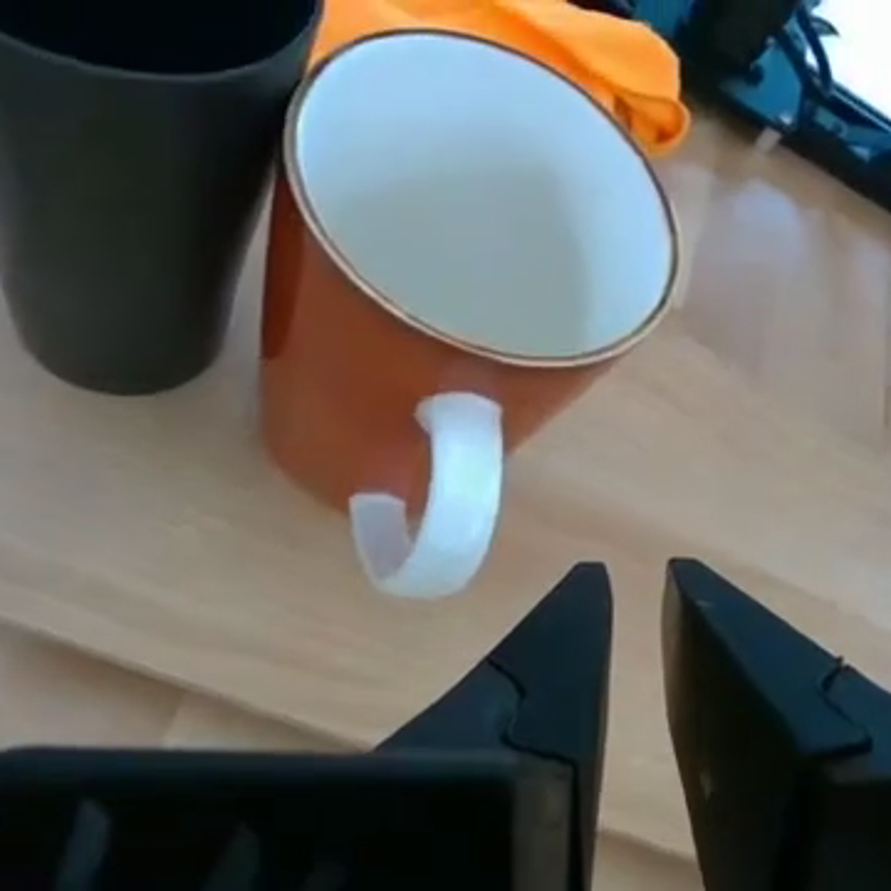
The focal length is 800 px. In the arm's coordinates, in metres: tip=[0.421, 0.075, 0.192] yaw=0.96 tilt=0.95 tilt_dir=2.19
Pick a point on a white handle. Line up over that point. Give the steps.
White handle: at (421, 568)
Going straight down, the gripper lands at: (338, 782)
Offset right in the image ≈ -0.013 m (as if seen from straight overhead; perspective puts the point's pixel right of the landing spot)
Offset up in the image ≈ 0.024 m
Image right, in the arm's axes = (cos(yaw), sin(yaw)) = (cos(0.96), sin(0.96)) = (0.574, 0.819)
Image up, in the arm's axes = (-sin(yaw), cos(yaw)) = (-0.819, 0.574)
Move = offset right × image right + offset up × image up = -0.013 × (0.574, 0.819) + 0.024 × (-0.819, 0.574) = (-0.027, 0.003) m
New position = tip + move = (0.421, 0.075) + (-0.027, 0.003) = (0.394, 0.078) m
Length of the move = √((-0.027)² + 0.003²) = 0.027 m
Lined up before moving (within 0.02 m)? 0.027 ≥ 0.02, so no
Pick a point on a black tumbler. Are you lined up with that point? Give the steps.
Black tumbler: at (102, 100)
Going straight down, the gripper lands at: (338, 782)
Offset right in the image ≈ -0.088 m
Offset up in the image ≈ 0.082 m
Image right, in the arm's axes = (cos(yaw), sin(yaw)) = (cos(0.96), sin(0.96)) = (0.574, 0.819)
Image up, in the arm's axes = (-sin(yaw), cos(yaw)) = (-0.819, 0.574)
Move = offset right × image right + offset up × image up = -0.088 × (0.574, 0.819) + 0.082 × (-0.819, 0.574) = (-0.118, -0.025) m
New position = tip + move = (0.421, 0.075) + (-0.118, -0.025) = (0.303, 0.050) m
Length of the move = √((-0.118)² + (-0.025)²) = 0.121 m
Lined up (within 0.02 m)? 0.121 ≥ 0.02, so no
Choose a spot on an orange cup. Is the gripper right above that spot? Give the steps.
Orange cup: at (538, 199)
Going straight down, the gripper lands at: (338, 782)
Offset right in the image ≈ 0.005 m
Offset up in the image ≈ 0.127 m
Image right, in the arm's axes = (cos(yaw), sin(yaw)) = (cos(0.96), sin(0.96)) = (0.574, 0.819)
Image up, in the arm's axes = (-sin(yaw), cos(yaw)) = (-0.819, 0.574)
Move = offset right × image right + offset up × image up = 0.005 × (0.574, 0.819) + 0.127 × (-0.819, 0.574) = (-0.101, 0.077) m
New position = tip + move = (0.421, 0.075) + (-0.101, 0.077) = (0.320, 0.152) m
Length of the move = √((-0.101)² + 0.077²) = 0.127 m
Lined up (within 0.02 m)? 0.127 ≥ 0.02, so no
